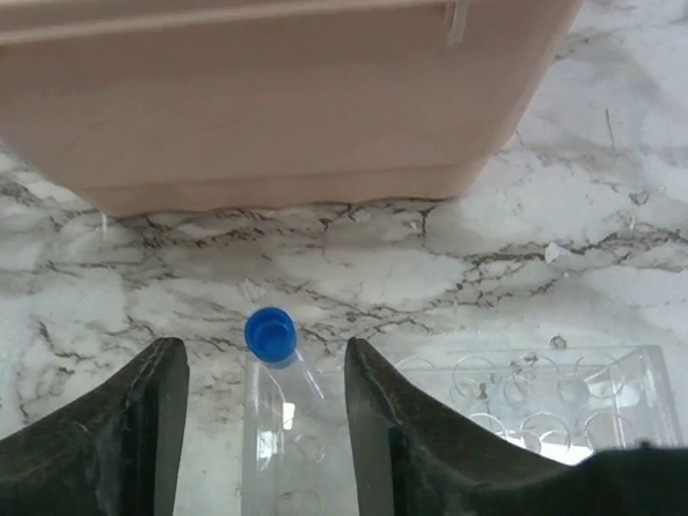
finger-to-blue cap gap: 0.8 cm
